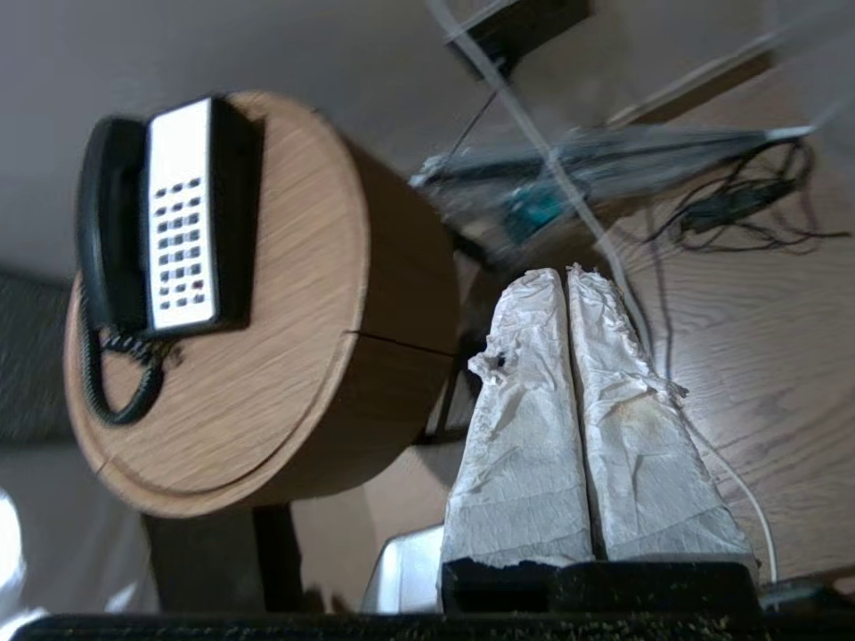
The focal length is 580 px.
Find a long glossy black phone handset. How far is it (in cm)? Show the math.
Location: (112, 301)
Edges: (113, 117), (128, 424)
Apparent span = √((128 − 113)² + (424 − 117)²) = 307 px
Physical span ≈ 28.1 cm
Distance from the camera = focal length × physical span ÷ apparent span = 580 × 28.1 ÷ 307 = 53.1 cm
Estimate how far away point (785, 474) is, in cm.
81.7
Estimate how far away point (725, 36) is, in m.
0.819
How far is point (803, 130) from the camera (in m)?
0.849
